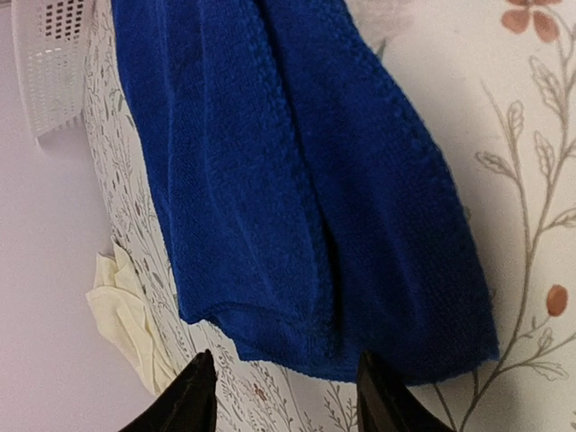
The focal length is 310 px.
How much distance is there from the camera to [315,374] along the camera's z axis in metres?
0.116

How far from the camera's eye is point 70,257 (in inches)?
16.59

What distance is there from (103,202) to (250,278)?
18.63 inches

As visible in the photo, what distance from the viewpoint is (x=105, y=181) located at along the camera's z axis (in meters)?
0.399

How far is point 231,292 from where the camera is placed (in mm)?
137

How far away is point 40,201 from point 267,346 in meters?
0.508

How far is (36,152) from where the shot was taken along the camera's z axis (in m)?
0.426

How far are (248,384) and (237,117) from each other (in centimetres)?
18.4

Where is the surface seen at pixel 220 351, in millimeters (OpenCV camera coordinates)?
(-49, 106, 214)

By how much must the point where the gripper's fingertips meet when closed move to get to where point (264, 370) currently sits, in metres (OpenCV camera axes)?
(-0.013, 0.043, 0.073)

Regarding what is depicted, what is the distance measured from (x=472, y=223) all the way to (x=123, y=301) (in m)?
0.460

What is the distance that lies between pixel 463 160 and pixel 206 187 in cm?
9.1

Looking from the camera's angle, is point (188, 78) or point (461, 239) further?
point (188, 78)

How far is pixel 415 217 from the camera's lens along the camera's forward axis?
0.066 meters

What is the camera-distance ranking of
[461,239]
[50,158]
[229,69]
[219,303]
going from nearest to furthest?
[461,239] < [229,69] < [219,303] < [50,158]

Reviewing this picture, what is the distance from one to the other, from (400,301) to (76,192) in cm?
55.6

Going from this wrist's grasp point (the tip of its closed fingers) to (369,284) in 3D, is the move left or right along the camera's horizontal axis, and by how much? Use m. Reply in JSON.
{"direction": "right", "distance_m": 0.023}

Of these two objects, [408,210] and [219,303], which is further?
[219,303]

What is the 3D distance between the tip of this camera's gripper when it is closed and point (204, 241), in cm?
6.6

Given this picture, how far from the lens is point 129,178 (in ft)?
0.900

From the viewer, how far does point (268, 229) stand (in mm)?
98

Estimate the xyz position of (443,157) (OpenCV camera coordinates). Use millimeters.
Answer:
(35, -12, 61)

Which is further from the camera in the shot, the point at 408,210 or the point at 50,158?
the point at 50,158

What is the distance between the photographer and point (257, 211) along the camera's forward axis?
0.322 ft

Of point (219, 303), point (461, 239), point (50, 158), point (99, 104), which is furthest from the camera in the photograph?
point (50, 158)

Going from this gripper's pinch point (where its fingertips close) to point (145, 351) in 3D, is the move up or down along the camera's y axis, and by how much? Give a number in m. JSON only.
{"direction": "down", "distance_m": 0.163}

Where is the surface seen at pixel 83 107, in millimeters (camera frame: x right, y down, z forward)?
(-364, -188, 448)
